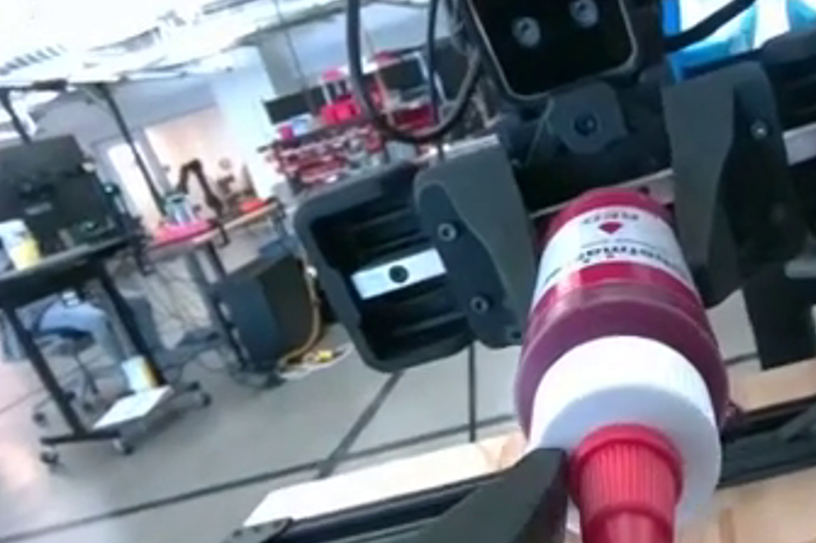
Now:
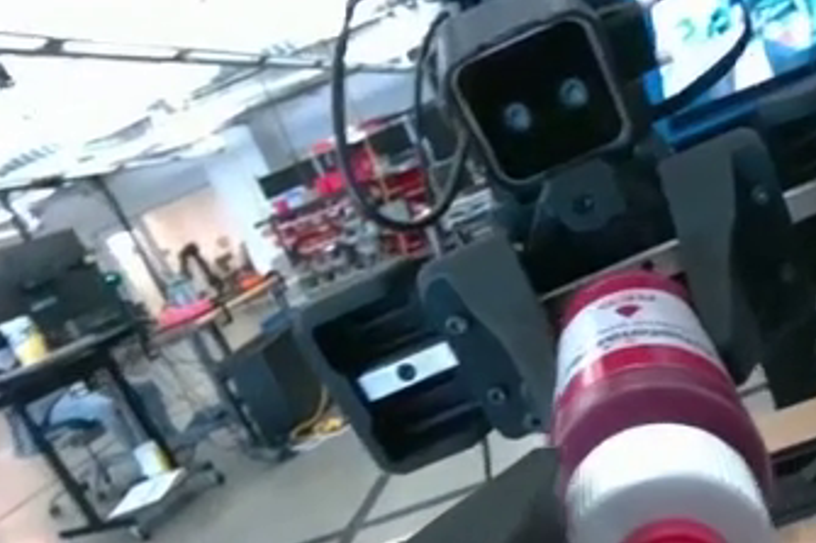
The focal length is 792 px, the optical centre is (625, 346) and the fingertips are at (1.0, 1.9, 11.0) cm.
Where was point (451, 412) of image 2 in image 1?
[438, 320]
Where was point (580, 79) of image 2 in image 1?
out of view
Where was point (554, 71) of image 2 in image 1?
out of view
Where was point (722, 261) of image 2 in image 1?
[711, 190]
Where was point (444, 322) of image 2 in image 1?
[436, 228]
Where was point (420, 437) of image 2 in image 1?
[406, 339]
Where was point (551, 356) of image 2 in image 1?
[534, 268]
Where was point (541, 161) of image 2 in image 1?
[548, 80]
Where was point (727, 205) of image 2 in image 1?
[723, 136]
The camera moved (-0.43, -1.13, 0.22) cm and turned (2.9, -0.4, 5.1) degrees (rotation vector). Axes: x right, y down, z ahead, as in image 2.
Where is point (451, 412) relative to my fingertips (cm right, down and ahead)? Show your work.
Same point in image 1: (438, 320)
Lens distortion: small
Without the rotation = (438, 320) rotated by (-2.9, 0.4, -5.1) degrees = (444, 377)
Disparity in y = 377 - 412 = -35 px
Pixels from centre = 377 - 346 = 31 px
Depth = (focal length * move down - pixels from centre * move ahead) / disparity = (792 * (-1.13) - 31 * 0.22) / (-35) = (-894.96 - 6.82) / (-35) = -901.78 / (-35) = 25.8 cm
Right of the camera = (x - centre x) * depth / focal length = (451 - 625) * 25.8 / 792 = -5.7 cm
Down from the camera = (y - centre y) * depth / focal length = (412 - 346) * 25.8 / 792 = 2.1 cm
From the fingertips = (right, down, depth) - fingertips = (-5.7, 2.1, 25.8) - (1.0, 1.9, 11.0) = (-6.7, 0.2, 14.8) cm
If I closed now, would that point be between the fingertips? no
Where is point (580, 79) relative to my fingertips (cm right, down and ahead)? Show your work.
Same point in image 1: out of view, so can't triangulate
Estimated depth: about 23.0 cm
Right of the camera = (x - centre x) * depth / focal length = (580 - 625) * 23.0 / 792 = -1.3 cm
Down from the camera = (y - centre y) * depth / focal length = (79 - 346) * 23.0 / 792 = -7.8 cm
From the fingertips = (right, down, depth) - fingertips = (-1.3, -7.8, 23.0) - (1.0, 1.9, 11.0) = (-2.3, -9.7, 12.0) cm
If I closed now, would that point be between the fingertips? no
